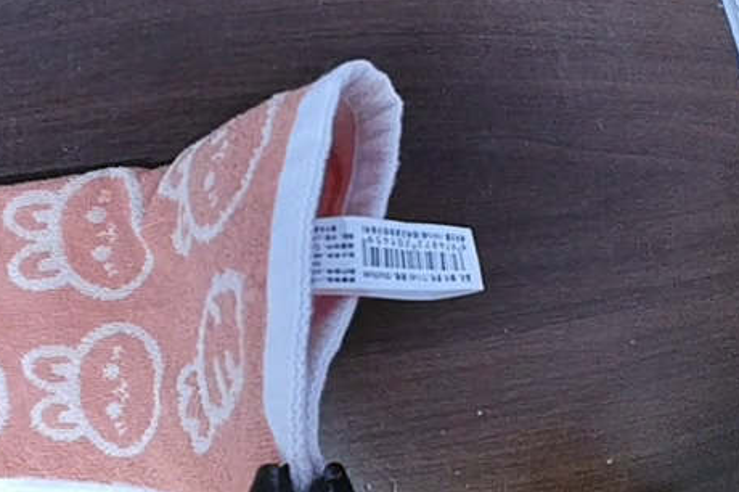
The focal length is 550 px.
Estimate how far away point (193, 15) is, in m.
0.214
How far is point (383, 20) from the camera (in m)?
0.212
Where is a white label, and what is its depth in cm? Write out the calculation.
Position in the image: (362, 258)
Opposite edges: (395, 297), (400, 222)
Span in the image = sqrt((400 - 395)^2 + (297 - 222)^2) = 75 px
True span: about 1.8 cm
Depth = focal length * true span / span in the image = 550 * 1.8 / 75 = 13.2 cm
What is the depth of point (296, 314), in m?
0.091
